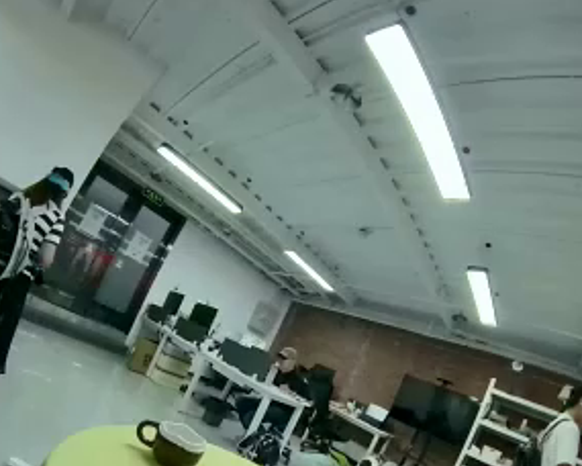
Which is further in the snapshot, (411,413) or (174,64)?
(411,413)

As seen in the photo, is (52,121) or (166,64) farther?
(166,64)

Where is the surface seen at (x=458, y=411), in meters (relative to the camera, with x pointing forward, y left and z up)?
(3.357, -2.305, -2.200)

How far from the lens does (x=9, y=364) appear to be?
1.744m

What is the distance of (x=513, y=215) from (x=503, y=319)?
2127 mm

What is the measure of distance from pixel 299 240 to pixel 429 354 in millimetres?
2609

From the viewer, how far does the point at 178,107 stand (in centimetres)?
316.2

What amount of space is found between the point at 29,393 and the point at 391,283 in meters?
4.515

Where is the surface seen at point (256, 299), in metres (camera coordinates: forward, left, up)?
(5.333, 0.608, -1.145)

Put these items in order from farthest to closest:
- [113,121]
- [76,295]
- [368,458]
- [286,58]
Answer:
[76,295], [368,458], [113,121], [286,58]

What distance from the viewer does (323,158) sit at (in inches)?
118.45

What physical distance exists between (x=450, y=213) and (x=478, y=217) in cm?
25.8

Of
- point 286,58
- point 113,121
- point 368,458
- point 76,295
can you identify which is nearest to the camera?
point 286,58

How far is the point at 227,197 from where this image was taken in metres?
3.571

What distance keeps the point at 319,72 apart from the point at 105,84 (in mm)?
1684

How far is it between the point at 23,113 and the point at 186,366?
3.354 metres

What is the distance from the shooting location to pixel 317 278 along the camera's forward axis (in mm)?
4809

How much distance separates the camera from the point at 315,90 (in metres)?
2.128

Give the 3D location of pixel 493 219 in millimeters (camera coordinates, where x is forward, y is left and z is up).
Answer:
(2501, -1711, 204)

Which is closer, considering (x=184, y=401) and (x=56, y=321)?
(x=184, y=401)

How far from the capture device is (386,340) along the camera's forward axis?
15.311 ft

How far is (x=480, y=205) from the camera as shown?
2464 mm

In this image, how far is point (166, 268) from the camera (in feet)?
14.937
